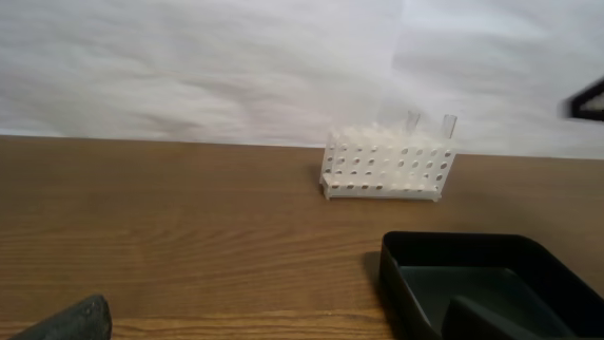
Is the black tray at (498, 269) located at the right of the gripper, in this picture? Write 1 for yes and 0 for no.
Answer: 1
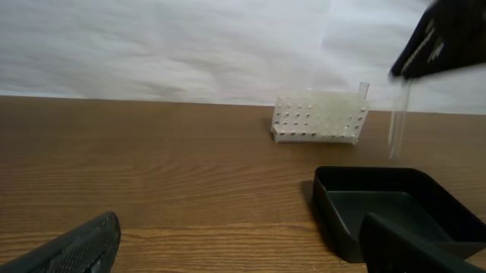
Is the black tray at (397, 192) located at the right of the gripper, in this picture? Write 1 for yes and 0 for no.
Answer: 1
